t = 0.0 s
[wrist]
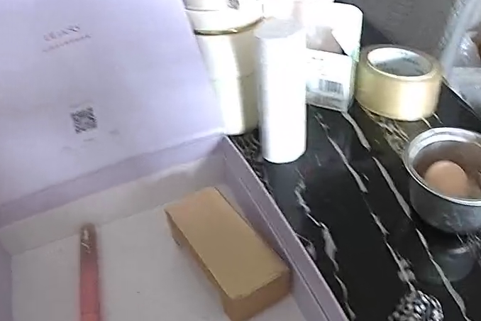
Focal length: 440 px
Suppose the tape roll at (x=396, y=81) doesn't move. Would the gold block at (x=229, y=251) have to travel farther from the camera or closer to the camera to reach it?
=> farther
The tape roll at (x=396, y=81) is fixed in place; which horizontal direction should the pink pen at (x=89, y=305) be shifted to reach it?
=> right
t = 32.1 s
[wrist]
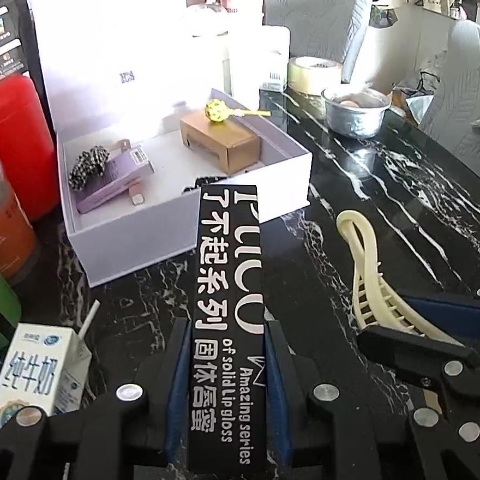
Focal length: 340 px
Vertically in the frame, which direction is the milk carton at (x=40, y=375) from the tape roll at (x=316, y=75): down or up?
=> down
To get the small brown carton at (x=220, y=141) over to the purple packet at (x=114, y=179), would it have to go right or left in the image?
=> left
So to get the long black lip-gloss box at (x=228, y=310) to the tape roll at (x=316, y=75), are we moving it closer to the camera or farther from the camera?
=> farther
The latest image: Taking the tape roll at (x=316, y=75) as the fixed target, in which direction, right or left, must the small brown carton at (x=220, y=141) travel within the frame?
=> right
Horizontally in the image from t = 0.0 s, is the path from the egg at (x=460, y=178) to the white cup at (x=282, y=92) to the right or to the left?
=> left
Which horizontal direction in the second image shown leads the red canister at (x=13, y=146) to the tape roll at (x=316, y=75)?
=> right
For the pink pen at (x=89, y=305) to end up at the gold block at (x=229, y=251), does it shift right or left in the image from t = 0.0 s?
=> right
